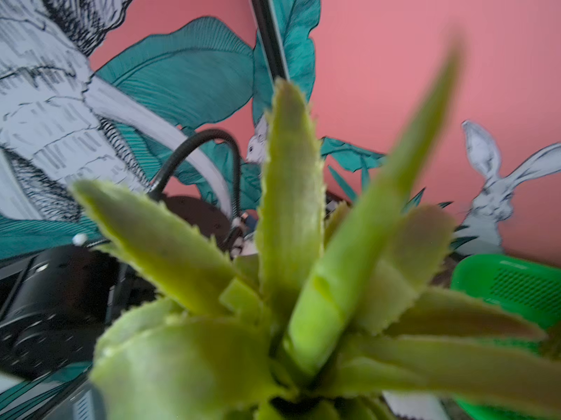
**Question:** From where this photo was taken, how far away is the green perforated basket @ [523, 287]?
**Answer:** Close to 42.0 centimetres.

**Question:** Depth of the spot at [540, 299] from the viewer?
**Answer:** That's 41.2 centimetres.

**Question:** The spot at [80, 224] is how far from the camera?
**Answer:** The spot at [80, 224] sits about 49.5 centimetres away.

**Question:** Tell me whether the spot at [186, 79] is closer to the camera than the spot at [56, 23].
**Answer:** No

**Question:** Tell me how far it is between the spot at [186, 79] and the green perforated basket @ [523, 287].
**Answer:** The distance is about 78.0 centimetres.

